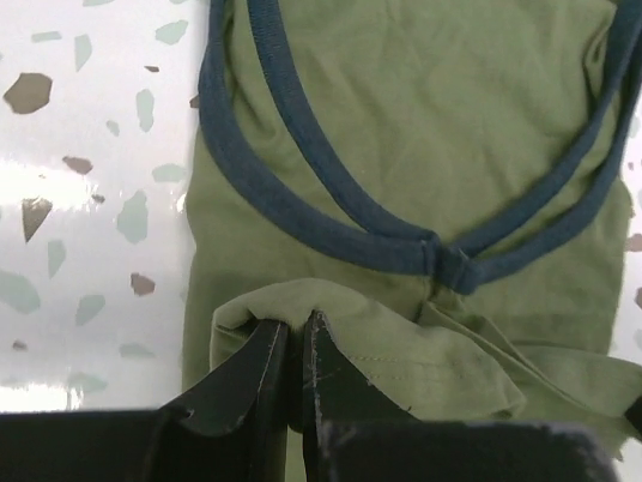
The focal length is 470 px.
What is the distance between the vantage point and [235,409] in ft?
0.242

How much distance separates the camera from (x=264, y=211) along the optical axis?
208mm

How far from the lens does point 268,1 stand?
0.654ft

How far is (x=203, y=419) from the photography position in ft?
0.225

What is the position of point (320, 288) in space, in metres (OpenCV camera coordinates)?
(0.000, 0.016, 0.162)

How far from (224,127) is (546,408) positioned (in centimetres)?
19.4

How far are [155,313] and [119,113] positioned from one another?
8.7cm

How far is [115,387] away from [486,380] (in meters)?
0.153

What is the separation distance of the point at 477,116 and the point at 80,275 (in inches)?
8.27

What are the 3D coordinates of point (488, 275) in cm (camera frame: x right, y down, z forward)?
(8.5, 1.7, 23.6)

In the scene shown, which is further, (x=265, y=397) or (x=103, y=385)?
(x=103, y=385)

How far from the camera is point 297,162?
0.697 ft

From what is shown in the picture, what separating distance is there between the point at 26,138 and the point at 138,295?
7.7cm

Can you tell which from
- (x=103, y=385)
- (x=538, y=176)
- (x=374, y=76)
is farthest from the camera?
(x=538, y=176)

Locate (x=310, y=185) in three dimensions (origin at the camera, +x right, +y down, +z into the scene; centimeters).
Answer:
(-0.5, -2.6, 21.6)

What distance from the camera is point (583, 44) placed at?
273 millimetres

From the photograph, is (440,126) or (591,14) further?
(591,14)

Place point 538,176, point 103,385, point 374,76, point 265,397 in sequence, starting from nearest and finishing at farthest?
point 265,397
point 103,385
point 374,76
point 538,176

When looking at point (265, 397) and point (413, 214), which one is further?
point (413, 214)

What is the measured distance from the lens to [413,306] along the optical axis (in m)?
0.229

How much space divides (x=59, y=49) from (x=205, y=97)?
0.061 m

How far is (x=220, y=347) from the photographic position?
0.148 metres

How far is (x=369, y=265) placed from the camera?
222 millimetres
